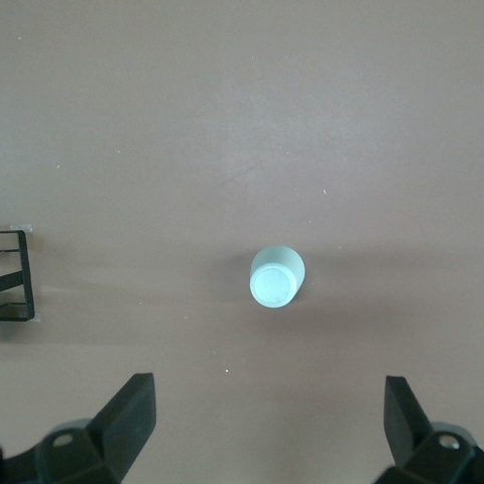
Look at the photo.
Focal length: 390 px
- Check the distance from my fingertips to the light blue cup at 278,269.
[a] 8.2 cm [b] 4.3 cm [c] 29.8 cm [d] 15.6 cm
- [c] 29.8 cm
